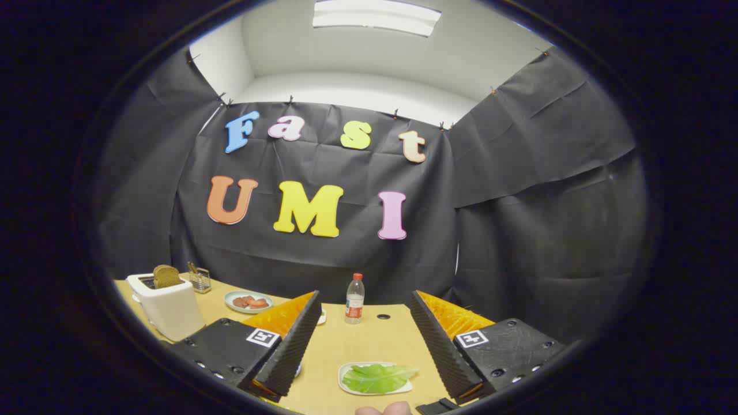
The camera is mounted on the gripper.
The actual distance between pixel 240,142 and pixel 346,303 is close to 1194 mm.
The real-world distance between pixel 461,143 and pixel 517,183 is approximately 571 mm.
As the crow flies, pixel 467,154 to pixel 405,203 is 538 mm.
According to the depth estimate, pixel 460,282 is 906 mm from the camera.
